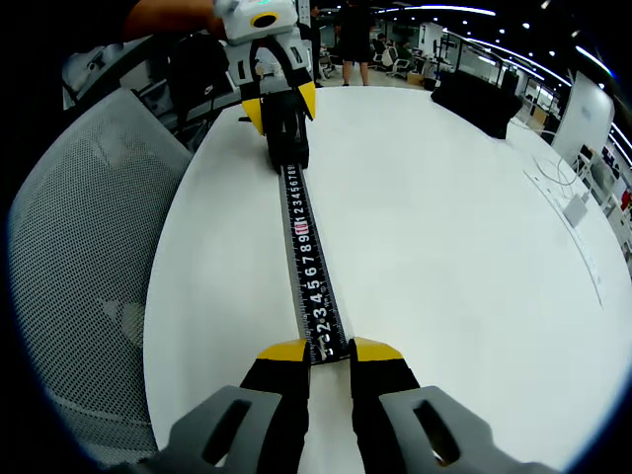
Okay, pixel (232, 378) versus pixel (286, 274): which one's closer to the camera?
pixel (232, 378)

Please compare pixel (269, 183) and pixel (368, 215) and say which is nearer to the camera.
pixel (368, 215)

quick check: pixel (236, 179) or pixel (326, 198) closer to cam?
pixel (326, 198)

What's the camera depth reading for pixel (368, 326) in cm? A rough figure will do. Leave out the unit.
13

